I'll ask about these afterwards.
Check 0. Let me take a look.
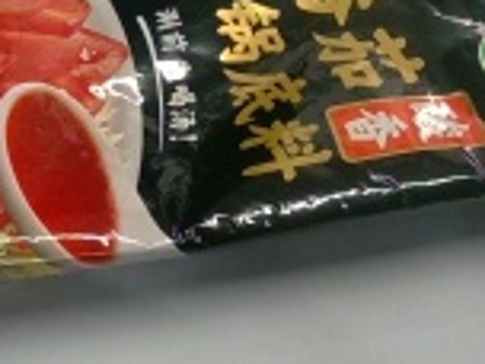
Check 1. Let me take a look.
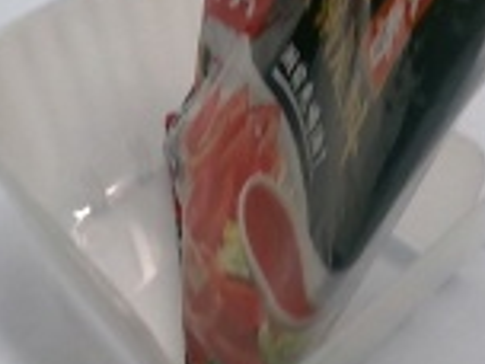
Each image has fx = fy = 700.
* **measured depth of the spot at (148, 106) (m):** 0.292
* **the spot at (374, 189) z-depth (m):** 0.131
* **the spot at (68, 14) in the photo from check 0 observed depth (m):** 0.171
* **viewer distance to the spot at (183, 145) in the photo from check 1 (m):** 0.249
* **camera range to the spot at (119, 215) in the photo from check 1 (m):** 0.289
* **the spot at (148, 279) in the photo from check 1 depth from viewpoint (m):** 0.270
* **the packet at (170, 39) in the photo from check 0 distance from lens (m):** 0.168
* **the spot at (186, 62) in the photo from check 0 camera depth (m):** 0.165
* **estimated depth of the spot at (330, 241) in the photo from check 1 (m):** 0.146
